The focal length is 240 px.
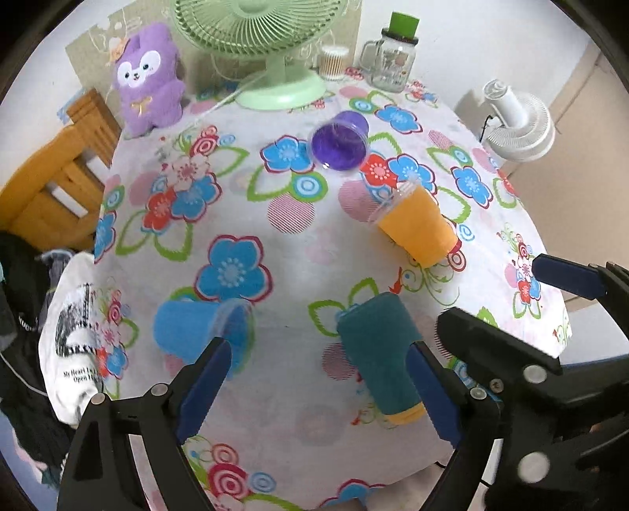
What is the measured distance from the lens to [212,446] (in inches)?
7.38

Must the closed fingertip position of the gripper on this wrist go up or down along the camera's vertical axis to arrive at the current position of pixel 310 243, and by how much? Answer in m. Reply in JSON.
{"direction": "up", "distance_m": 0.068}

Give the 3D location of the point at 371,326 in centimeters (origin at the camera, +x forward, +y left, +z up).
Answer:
(19.0, -4.5, -4.2)

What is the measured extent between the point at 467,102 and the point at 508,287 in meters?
0.78

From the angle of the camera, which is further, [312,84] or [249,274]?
[312,84]

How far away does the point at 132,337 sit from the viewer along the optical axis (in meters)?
0.22

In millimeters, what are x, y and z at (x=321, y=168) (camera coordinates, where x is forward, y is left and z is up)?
(297, -7, 139)

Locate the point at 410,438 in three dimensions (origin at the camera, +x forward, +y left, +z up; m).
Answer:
(0.200, -0.100, -0.175)

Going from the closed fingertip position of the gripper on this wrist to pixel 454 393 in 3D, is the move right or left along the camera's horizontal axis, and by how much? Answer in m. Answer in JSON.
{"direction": "right", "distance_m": 0.050}

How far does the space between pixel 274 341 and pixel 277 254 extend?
9.2 centimetres

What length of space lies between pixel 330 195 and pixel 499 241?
259 mm

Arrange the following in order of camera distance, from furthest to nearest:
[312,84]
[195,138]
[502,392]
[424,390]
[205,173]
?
[312,84] → [195,138] → [205,173] → [424,390] → [502,392]

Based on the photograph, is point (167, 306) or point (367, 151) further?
point (367, 151)

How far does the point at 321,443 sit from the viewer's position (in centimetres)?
19.8

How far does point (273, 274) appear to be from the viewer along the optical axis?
0.25 metres

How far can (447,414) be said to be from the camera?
0.07m

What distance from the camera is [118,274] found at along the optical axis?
0.24 metres

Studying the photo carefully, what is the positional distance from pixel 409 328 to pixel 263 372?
14.2 centimetres

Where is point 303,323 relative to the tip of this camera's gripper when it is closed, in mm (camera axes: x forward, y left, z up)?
(105, 13, -14)

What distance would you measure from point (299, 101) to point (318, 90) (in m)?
0.05

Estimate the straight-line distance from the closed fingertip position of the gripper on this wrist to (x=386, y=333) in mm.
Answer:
79

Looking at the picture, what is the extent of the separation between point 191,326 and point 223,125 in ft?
1.09

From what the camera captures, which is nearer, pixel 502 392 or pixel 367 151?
pixel 502 392

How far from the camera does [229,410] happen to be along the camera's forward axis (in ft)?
0.67

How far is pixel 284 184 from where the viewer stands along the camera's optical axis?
286mm

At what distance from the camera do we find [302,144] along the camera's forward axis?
1.020 feet

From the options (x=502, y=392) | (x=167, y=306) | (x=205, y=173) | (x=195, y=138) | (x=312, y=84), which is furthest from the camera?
(x=312, y=84)
